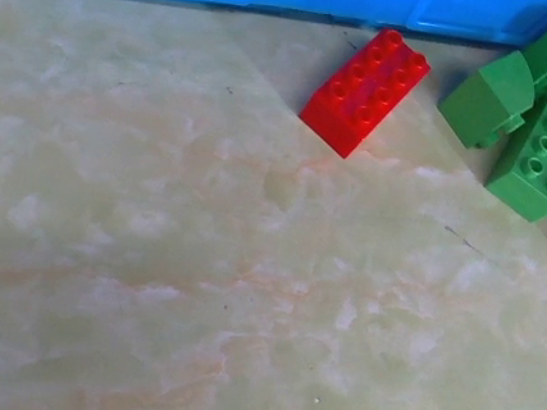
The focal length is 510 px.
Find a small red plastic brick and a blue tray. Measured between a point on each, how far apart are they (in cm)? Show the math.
Small red plastic brick: pixel (365, 90), depth ≈ 23.6 cm
Blue tray: pixel (486, 1), depth ≈ 23.9 cm
Difference in the image plane ≈ 7.4 cm
Depth difference = 23.9 − 23.6 = 0.3 cm
Distance = √(difference in the image plane² + depth difference²) = √(7.4² + 0.3²) = 7.4 cm
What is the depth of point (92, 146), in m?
0.220
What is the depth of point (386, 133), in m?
0.257
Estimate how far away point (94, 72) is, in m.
0.231
